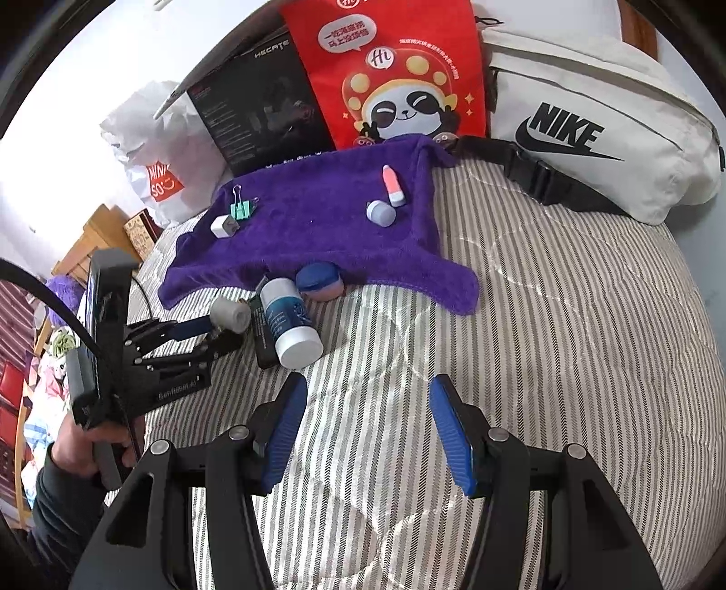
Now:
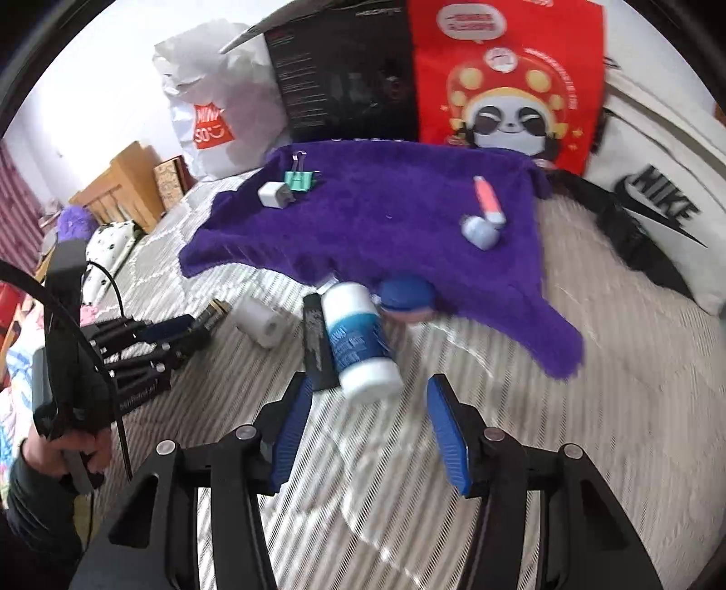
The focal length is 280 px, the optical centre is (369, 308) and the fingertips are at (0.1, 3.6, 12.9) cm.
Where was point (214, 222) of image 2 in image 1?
[180, 260]
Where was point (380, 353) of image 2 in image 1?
[299, 323]
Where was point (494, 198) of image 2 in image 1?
[396, 180]
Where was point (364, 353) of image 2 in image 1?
[287, 325]
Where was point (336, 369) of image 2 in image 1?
[273, 344]
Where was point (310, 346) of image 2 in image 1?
[257, 332]
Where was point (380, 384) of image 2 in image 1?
[299, 344]
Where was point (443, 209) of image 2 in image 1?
[356, 202]
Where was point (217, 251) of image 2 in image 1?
[186, 282]
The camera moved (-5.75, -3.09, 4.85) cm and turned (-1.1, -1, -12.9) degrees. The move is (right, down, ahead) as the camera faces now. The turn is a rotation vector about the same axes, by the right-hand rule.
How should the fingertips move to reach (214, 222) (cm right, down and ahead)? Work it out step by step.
In image 1: (180, 260)
Lens distortion: too large to triangulate
Depth ≈ 27.6 cm
Right of the camera ≈ -17.9 cm
Down from the camera ≈ -9.9 cm
Offset = (right, down, depth) − fingertips = (-17.9, -9.9, 27.6) − (0.1, 3.6, 12.9) = (-18.0, -13.5, 14.7) cm
Is that point where the fingertips would close? no
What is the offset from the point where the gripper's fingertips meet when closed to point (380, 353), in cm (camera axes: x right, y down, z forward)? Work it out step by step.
In image 1: (299, 323)
Lens distortion: small
Without the rotation = (299, 323) rotated by (1.1, 1, 12.9) degrees = (303, 302)
Parallax in x = 303 − 380 = -77 px
Pixels from centre = 303 − 369 = -66 px
Depth = (focal length × move right − pixels from centre × move ahead) / parallax = (280 × (-5.75) − (-66) × 4.85) / (-77) = (-1610 − (-320.1)) / (-77) = -1289.9 / (-77) = 16.8 cm
Right of the camera = (x − centre x) × depth / focal length = (380 − 369) × 16.8 / 280 = 0.7 cm
Down from the camera = (y − centre y) × depth / focal length = (353 − 308) × 16.8 / 280 = 2.7 cm
Offset = (right, down, depth) − fingertips = (0.7, 2.7, 16.8) − (0.1, 3.6, 12.9) = (0.6, -0.9, 3.9) cm
Is that point where the fingertips would close? no
